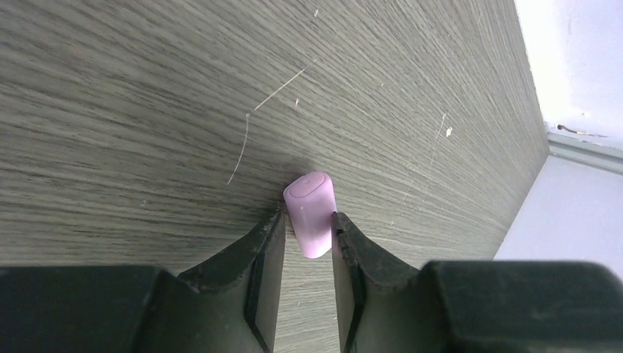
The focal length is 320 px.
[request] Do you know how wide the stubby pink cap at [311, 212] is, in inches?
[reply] 0.8 inches
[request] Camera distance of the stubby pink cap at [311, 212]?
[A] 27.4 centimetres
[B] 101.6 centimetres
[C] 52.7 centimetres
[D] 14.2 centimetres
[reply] D
